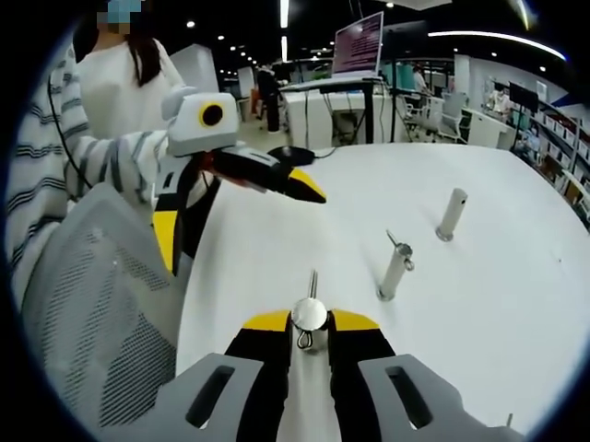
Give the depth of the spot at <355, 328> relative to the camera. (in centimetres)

Looks like 8.5 centimetres.

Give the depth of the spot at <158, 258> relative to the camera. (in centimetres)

Looks like 18.4 centimetres.

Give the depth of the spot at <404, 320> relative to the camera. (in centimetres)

Looks like 14.0 centimetres.

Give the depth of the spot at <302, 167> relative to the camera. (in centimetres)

Looks like 37.8 centimetres.

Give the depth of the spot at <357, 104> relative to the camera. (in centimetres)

Looks like 167.3 centimetres.

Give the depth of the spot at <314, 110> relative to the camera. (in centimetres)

Looks like 170.4 centimetres.

